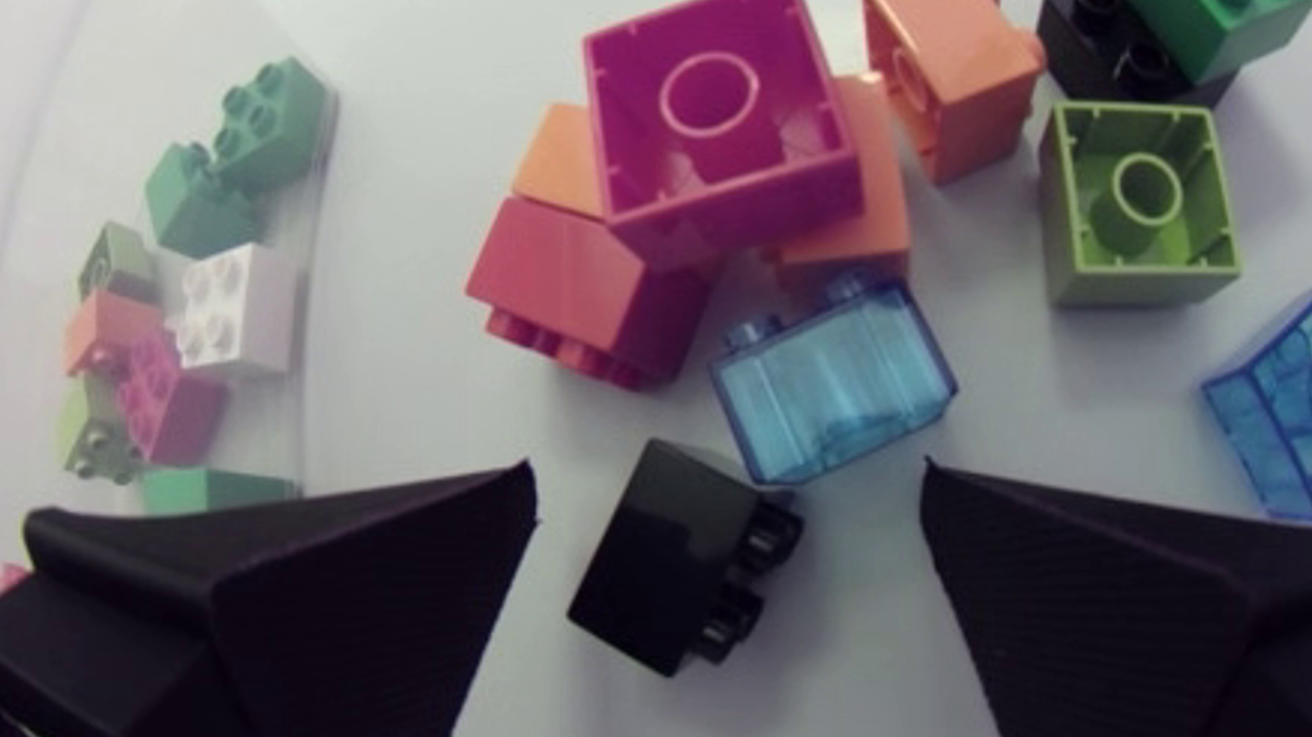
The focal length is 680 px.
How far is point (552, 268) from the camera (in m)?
0.108
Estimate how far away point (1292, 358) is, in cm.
8.7
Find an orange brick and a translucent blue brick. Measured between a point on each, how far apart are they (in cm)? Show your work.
Orange brick: at (951, 55), depth ≈ 10.1 cm
Translucent blue brick: at (831, 384), depth ≈ 9.5 cm
Gap across the image ≈ 5.6 cm
Depth gap = 10.1 - 9.5 = 0.6 cm
Straight-line distance = √(gap across the image² + depth gap²) = √(5.6² + 0.6²) = 5.6 cm
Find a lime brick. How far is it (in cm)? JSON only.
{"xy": [1139, 202], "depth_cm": 10.6}
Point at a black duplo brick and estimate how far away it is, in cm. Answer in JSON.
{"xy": [690, 555], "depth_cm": 9.1}
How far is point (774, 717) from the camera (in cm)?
11.0
